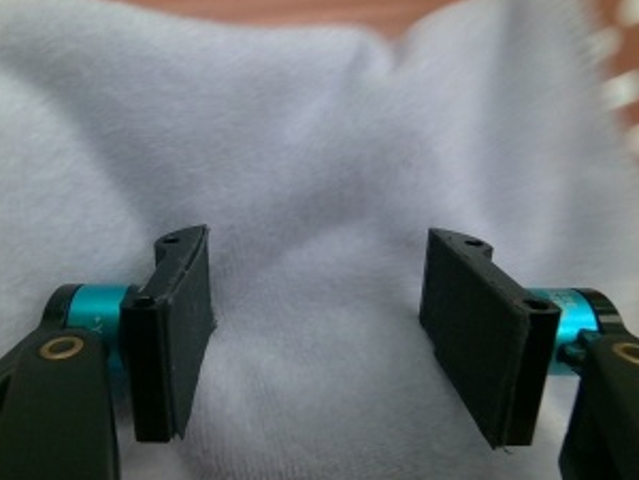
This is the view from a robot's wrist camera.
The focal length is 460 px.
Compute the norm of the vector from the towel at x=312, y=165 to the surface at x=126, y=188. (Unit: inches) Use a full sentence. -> The straight-line distance between the towel at x=312, y=165 and the surface at x=126, y=188 is 2.1 in.
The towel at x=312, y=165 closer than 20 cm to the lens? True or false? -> True
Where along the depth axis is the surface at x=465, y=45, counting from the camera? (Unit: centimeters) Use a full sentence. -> The distance from the camera to the surface at x=465, y=45 is 17.3 cm.
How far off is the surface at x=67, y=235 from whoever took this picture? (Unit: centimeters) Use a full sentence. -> In camera coordinates, the surface at x=67, y=235 has a depth of 10.0 cm.
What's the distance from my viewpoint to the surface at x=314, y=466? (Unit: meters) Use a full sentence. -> The estimated depth of the surface at x=314, y=466 from the camera is 0.095 m.
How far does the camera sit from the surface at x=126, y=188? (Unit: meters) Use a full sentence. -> Measured from the camera, the surface at x=126, y=188 is 0.113 m away.
